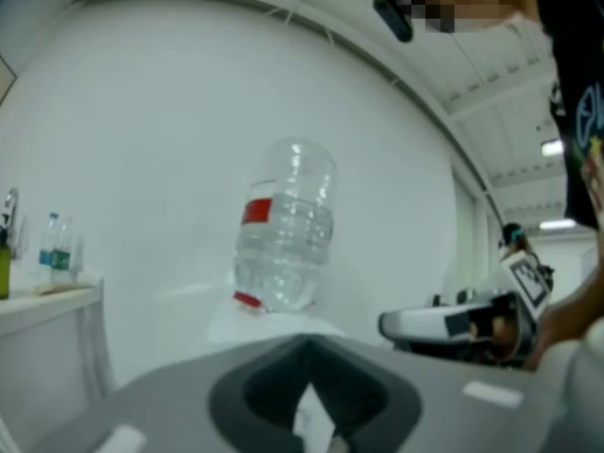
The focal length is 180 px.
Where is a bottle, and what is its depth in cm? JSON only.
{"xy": [286, 223], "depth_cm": 38.4}
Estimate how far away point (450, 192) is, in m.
1.429
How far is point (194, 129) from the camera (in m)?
0.546
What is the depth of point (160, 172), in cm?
49.4
